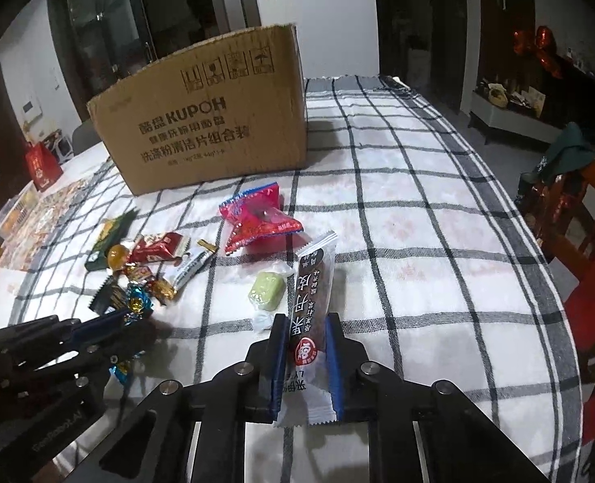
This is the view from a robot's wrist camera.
Is the surface at (408, 251) more remote from the camera than the surface at (404, 423)? (Y/N)

Y

Order the surface at (172, 67) and the surface at (436, 71) by distance to the camera: which is closest? Tell me briefly.

That would be the surface at (172, 67).

what is distance of the surface at (104, 139) to the camera
Tell me briefly.

That's 21.1 centimeters.

What distance separates the surface at (411, 429) from the camera? Tell me briefly.

Maybe 4.6 centimeters.

Estimate the distance between the camera and the surface at (378, 260). Tell me briefly.

17.1 centimeters.

Based on this photo, what's the distance between the surface at (436, 71) and the surface at (411, 429)? Tell me briefly.

Around 352.6 centimeters, point to point.

